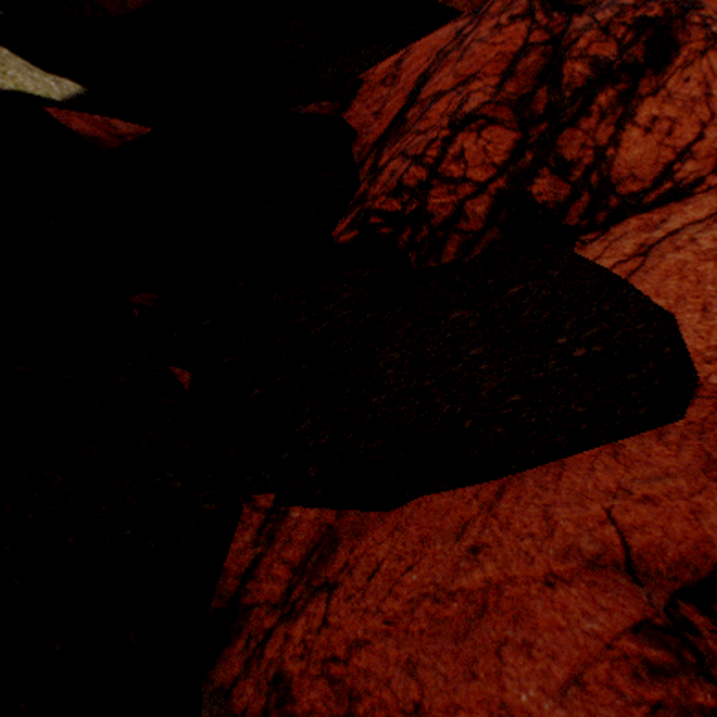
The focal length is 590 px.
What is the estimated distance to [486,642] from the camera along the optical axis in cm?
297

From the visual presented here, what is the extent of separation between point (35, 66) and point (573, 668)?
886 centimetres

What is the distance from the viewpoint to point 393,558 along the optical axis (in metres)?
3.54

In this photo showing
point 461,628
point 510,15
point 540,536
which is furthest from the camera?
point 510,15

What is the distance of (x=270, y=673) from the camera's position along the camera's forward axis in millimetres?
3234

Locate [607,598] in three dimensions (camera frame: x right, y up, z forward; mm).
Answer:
(1375, -1327, 3048)

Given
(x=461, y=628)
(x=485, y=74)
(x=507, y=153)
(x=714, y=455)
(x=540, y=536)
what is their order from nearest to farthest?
(x=461, y=628), (x=540, y=536), (x=714, y=455), (x=507, y=153), (x=485, y=74)

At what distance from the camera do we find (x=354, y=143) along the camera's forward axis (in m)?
7.95

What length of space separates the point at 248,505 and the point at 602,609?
2.39m

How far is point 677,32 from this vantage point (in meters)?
5.85

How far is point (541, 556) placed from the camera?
3.23 m

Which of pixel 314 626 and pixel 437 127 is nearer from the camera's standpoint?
pixel 314 626

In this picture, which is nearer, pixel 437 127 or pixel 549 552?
pixel 549 552

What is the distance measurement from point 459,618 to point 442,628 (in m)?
0.10

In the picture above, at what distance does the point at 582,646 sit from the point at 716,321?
109 inches

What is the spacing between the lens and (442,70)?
701 cm

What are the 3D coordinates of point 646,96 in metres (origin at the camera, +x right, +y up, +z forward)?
(2.82, 2.54, 5.71)

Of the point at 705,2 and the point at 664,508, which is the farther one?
the point at 705,2

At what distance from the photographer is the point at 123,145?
751 cm

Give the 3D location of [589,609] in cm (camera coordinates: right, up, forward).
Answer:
(126, -137, 302)

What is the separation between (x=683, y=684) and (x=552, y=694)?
0.67 m

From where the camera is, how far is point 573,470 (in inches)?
147

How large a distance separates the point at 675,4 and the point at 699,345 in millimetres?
3922
